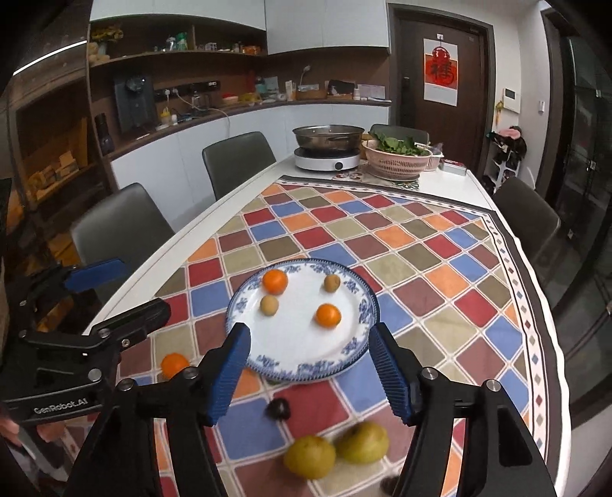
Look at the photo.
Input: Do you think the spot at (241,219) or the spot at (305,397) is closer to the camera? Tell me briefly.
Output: The spot at (305,397) is in front.
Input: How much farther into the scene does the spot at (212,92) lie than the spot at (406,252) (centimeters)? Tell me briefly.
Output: Something like 90.3 cm.
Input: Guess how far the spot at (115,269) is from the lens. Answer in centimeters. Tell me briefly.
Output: Roughly 14.5 cm.
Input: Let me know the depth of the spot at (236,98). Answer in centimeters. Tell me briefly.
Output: Estimated at 140.7 cm.
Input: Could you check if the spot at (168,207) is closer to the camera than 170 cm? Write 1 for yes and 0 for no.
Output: 1
